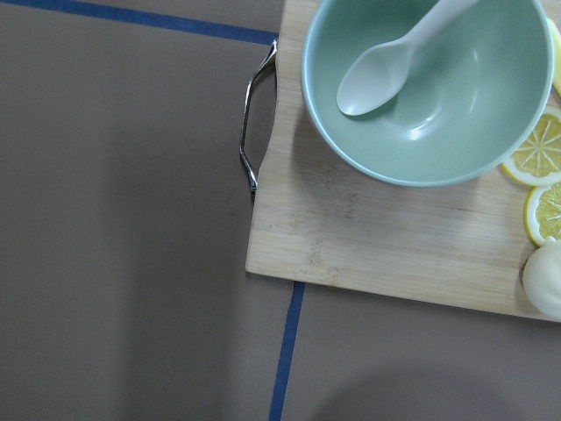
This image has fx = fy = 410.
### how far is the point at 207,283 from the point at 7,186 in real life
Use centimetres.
18.0 cm.

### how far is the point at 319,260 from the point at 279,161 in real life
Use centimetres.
8.0 cm.

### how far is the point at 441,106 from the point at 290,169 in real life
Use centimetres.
11.2 cm.

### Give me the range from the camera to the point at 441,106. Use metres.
0.272 m.

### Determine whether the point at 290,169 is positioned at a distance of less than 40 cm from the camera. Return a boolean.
True

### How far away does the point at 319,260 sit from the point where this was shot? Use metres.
0.307 m.

